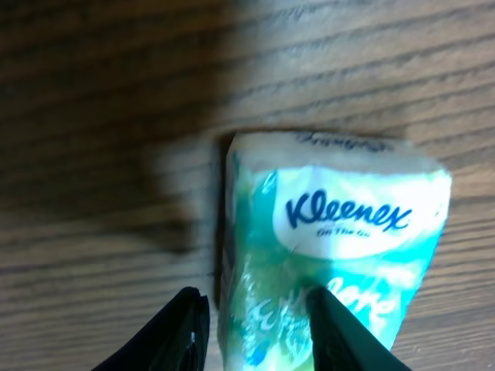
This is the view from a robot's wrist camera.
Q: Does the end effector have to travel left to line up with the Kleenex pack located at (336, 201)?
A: No.
